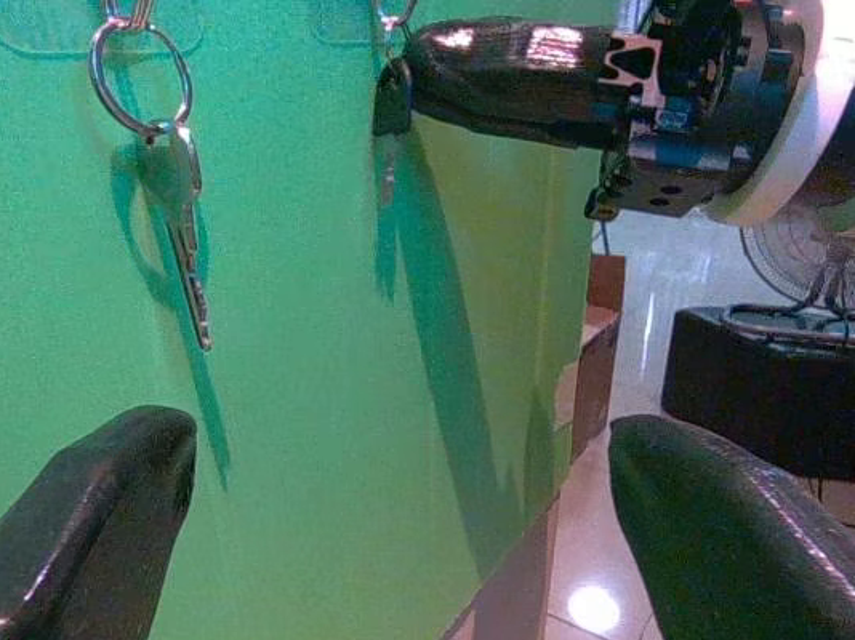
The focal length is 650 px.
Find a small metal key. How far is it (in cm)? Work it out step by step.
Location: (394, 95)
Edge pixels: (386, 205), (396, 58)
Span in pixels = √((396 - 386)² + (205 - 58)²) = 147 px
Actual span ≈ 4.6 cm
Distance = focal length · actual span / span in pixels = 650 · 4.6 / 147 = 20.3 cm
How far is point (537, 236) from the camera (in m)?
0.329
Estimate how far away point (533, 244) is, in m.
0.330
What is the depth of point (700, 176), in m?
0.182
